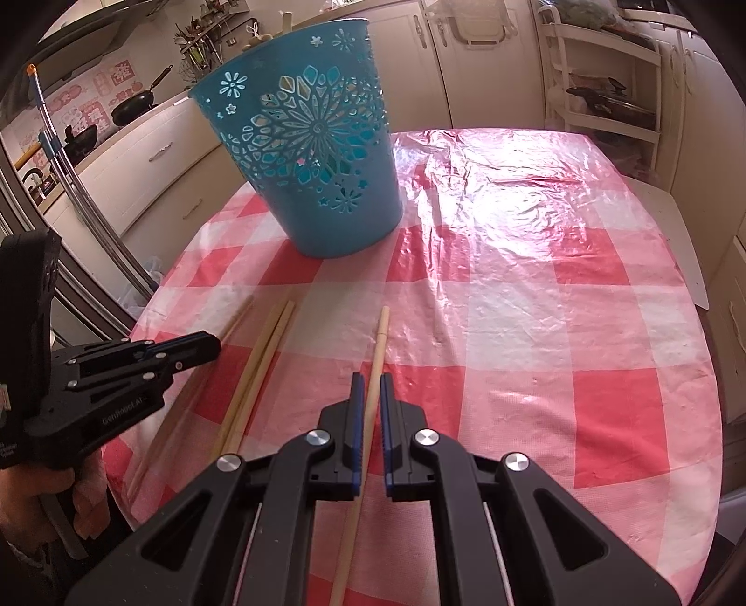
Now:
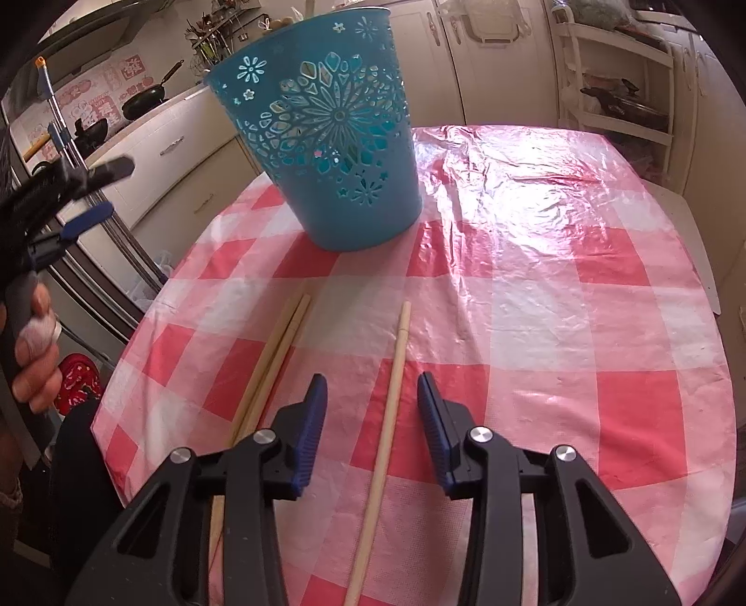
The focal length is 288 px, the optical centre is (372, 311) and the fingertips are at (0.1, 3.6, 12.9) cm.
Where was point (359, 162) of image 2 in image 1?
[338, 172]
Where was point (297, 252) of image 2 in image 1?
[282, 259]
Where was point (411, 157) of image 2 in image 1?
[391, 165]
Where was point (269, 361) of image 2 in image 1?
[256, 366]
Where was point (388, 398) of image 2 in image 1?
[368, 400]
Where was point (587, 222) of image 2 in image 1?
[566, 223]
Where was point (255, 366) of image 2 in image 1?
[243, 371]
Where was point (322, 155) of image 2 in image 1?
[302, 166]
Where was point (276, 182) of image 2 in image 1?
[260, 192]
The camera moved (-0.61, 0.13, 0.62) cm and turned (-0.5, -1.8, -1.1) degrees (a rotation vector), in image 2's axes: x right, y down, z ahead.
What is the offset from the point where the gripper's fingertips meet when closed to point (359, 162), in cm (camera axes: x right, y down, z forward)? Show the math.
Same point in image 1: (338, 172)
Lens distortion: too large to triangulate
Estimated depth: about 15.1 cm
Right of the camera: about -0.8 cm
Down from the camera: about -8.7 cm
From the fingertips = (right, down, depth) - fingertips = (-0.8, -8.7, 15.1) - (0.1, 3.6, 12.9) = (-0.9, -12.3, 2.2) cm
Between the fingers? no
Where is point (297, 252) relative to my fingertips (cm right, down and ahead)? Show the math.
Same point in image 1: (282, 259)
Lens distortion: small
With the camera's turn undone = (282, 259) rotated by (0.5, 1.8, 1.1) degrees = (293, 255)
Parallax in x = 293 - 297 = -4 px, too small to triangulate
Estimated depth: about 22.9 cm
Right of the camera: about -6.2 cm
Down from the camera: about -4.9 cm
From the fingertips = (right, down, depth) - fingertips = (-6.2, -4.9, 22.9) - (0.1, 3.6, 12.9) = (-6.3, -8.5, 10.0) cm
Between the fingers? no
